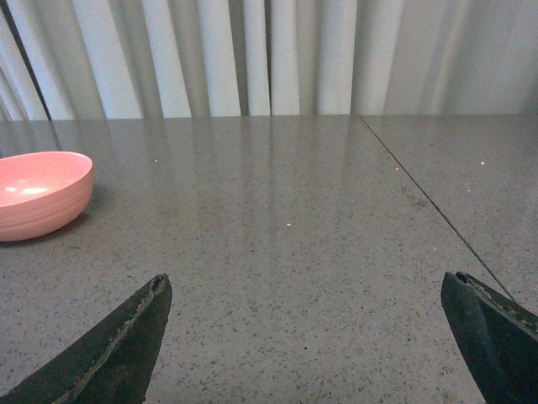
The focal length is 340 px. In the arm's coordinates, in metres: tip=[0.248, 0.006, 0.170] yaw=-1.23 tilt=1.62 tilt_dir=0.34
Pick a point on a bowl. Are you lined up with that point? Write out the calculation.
Bowl: at (59, 201)
Going straight down, the gripper lands: below the image
Offset right in the image ≈ -0.199 m
Offset up in the image ≈ 0.189 m
Image right, in the arm's axes = (cos(yaw), sin(yaw)) = (cos(-1.23), sin(-1.23)) = (0.334, -0.942)
Image up, in the arm's axes = (-sin(yaw), cos(yaw)) = (0.942, 0.334)
Move = offset right × image right + offset up × image up = -0.199 × (0.334, -0.942) + 0.189 × (0.942, 0.334) = (0.112, 0.251) m
New position = tip + move = (0.248, 0.006) + (0.112, 0.251) = (0.360, 0.257) m
Distance to move = √(0.112² + 0.251²) = 0.275 m
Lined up (within 0.02 m)? 0.275 ≥ 0.02, so no
